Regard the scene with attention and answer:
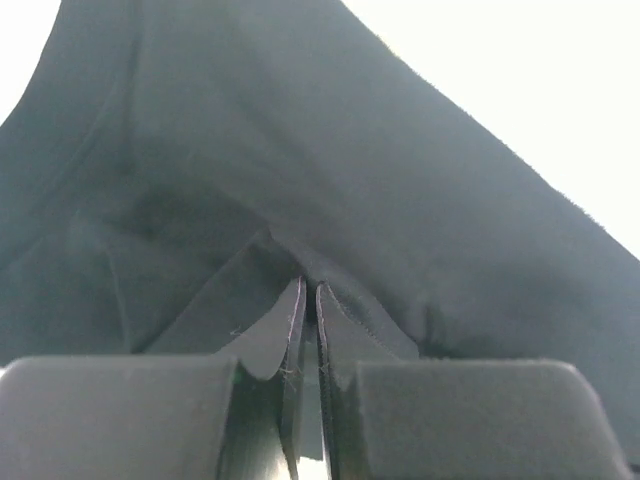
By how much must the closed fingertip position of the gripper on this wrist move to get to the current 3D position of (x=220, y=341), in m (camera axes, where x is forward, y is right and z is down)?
(0.046, -0.044, 0.031)

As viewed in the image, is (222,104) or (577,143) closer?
(222,104)

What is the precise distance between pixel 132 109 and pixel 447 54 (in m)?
0.162

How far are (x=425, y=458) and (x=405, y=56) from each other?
210mm

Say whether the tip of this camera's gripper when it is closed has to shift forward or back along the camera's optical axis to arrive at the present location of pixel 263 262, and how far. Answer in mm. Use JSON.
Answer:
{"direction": "forward", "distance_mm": 46}

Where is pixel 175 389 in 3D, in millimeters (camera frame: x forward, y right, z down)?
(32, -11, 12)

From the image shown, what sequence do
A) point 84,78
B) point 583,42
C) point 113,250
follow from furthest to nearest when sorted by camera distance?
point 583,42, point 113,250, point 84,78

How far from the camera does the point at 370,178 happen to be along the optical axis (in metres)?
0.205

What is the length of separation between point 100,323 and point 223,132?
0.355 feet

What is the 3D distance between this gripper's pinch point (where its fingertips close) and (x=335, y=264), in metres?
0.063

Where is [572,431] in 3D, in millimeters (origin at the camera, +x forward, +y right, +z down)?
(30, 20, 14)

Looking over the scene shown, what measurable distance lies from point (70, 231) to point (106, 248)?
0.017 metres

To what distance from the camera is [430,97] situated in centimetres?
20.7

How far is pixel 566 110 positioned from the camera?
9.70 inches

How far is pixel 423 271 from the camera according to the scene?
0.229 metres

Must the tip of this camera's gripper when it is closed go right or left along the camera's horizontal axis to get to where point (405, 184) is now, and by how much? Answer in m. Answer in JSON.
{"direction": "right", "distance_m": 0.051}

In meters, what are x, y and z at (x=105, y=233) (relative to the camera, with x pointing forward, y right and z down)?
(0.178, -0.094, -0.005)

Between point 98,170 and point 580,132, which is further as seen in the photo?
point 580,132

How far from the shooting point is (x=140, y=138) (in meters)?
0.170

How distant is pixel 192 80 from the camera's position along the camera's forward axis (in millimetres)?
170

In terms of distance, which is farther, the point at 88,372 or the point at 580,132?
the point at 580,132

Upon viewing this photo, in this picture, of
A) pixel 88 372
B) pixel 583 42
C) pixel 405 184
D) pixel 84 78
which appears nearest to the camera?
pixel 88 372

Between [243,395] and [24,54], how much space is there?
177 mm

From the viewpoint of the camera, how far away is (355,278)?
0.218m

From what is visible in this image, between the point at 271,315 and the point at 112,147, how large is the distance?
115 mm

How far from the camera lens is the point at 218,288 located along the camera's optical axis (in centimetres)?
19.2

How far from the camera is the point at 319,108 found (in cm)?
19.0
